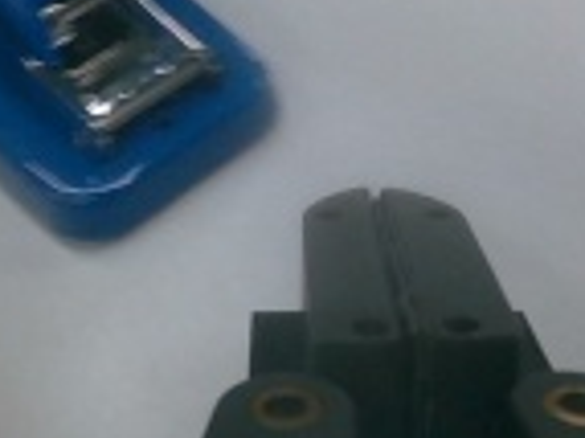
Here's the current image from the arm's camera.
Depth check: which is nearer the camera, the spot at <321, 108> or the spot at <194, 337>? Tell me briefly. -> Closer: the spot at <194, 337>
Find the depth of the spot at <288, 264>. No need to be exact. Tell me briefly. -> Around 15 cm.
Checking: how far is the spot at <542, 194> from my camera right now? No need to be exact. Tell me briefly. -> Close to 16 cm.
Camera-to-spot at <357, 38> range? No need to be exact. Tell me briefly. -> Approximately 18 cm.
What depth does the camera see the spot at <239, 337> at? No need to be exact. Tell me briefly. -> It's about 14 cm away.
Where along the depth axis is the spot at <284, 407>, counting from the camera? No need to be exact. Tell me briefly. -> The camera is 7 cm from the spot at <284, 407>.
